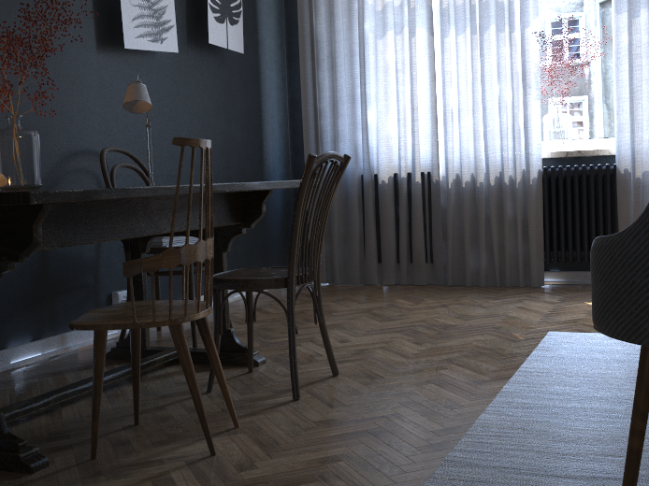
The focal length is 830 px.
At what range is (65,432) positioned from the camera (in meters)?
2.52

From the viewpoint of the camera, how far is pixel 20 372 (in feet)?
11.1

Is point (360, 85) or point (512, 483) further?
point (360, 85)

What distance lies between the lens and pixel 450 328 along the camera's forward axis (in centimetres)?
388

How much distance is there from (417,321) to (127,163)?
5.27 ft

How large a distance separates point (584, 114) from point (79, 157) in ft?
10.4

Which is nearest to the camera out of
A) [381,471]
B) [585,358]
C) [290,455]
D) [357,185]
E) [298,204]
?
[381,471]

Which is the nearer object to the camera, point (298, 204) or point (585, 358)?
point (298, 204)

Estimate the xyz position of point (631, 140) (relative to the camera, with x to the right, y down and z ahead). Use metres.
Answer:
(1.79, -0.60, 4.77)

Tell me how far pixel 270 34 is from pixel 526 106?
5.99 feet

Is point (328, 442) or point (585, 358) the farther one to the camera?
point (585, 358)

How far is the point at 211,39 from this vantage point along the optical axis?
475cm

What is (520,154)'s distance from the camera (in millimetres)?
5060

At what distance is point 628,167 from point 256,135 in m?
2.35

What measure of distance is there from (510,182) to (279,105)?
1.71 m

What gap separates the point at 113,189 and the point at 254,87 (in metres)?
3.41

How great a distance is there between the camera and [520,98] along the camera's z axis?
5.06 meters

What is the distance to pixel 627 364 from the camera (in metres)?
3.00

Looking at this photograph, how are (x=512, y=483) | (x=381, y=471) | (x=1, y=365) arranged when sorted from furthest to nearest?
1. (x=1, y=365)
2. (x=381, y=471)
3. (x=512, y=483)

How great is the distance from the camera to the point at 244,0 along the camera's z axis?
5325 mm

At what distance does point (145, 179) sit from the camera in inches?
161

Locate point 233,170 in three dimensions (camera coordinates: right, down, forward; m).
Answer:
(-0.57, -0.45, 5.18)

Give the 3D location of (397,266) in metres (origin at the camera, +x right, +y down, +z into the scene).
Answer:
(0.49, 0.16, 5.51)
